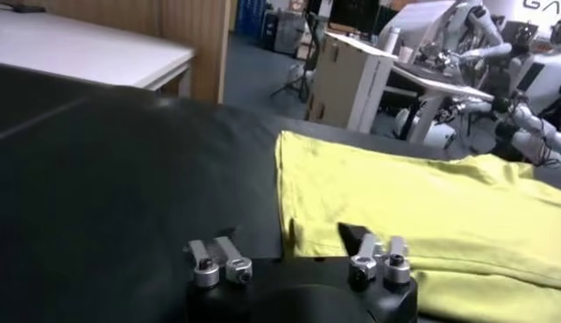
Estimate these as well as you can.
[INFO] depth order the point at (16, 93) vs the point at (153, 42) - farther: point at (153, 42)
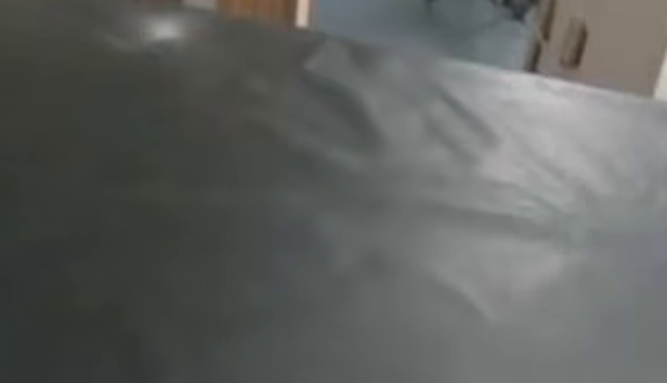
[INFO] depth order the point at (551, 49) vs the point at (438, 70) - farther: point at (551, 49)
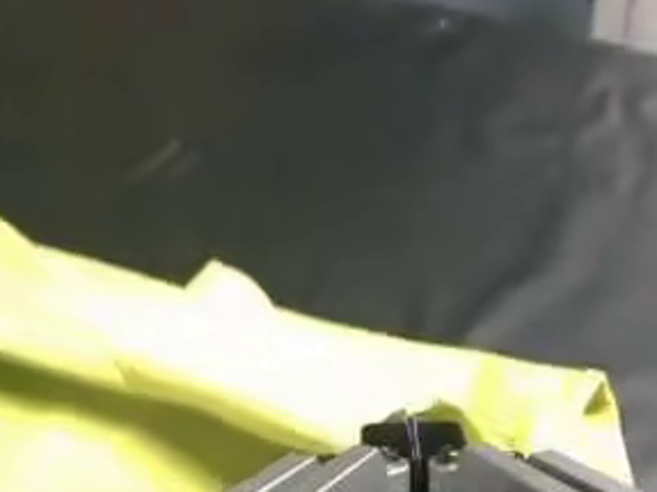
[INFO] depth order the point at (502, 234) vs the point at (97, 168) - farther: point at (97, 168)
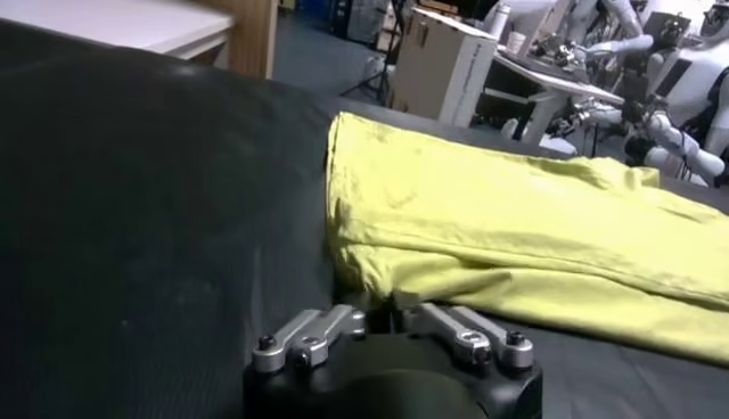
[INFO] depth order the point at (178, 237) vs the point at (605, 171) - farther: point at (605, 171)
